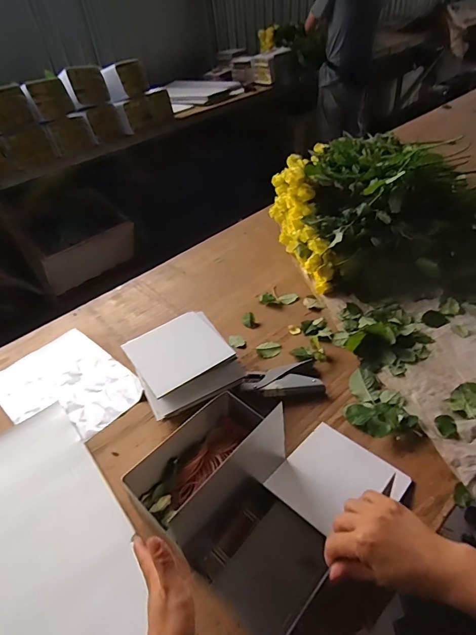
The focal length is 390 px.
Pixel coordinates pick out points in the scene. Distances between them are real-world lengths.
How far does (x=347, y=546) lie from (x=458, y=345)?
0.561 meters

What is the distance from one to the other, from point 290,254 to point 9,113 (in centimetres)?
138.1

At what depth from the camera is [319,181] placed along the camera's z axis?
100.9cm

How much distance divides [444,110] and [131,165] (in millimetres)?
1712

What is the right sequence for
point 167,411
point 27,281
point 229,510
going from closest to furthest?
point 229,510 → point 167,411 → point 27,281

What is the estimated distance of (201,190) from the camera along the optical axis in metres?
2.440

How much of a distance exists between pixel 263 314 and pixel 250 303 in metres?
0.058

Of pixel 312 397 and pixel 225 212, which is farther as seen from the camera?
pixel 225 212

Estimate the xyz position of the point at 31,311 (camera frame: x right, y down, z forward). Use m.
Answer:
(-1.097, -0.034, 2.066)

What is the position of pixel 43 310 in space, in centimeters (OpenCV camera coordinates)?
(-105.1, -4.0, 210.8)

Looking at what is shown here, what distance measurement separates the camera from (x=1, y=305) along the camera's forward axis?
77.15 inches

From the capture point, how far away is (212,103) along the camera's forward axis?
7.750ft

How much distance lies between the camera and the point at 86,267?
226.1cm

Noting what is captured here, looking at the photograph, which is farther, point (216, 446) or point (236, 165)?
point (236, 165)

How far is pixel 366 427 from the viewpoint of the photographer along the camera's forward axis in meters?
0.649

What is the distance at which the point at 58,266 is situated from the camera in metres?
2.129

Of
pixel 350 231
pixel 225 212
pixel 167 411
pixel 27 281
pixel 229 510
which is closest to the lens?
pixel 229 510

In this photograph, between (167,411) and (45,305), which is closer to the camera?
(167,411)

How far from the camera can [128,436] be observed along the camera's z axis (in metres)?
0.701

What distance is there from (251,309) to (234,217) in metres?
1.702

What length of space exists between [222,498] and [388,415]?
0.301m

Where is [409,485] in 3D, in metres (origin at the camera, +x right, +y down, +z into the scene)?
(0.258, 0.252, 0.584)

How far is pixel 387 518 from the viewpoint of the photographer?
35.4 centimetres
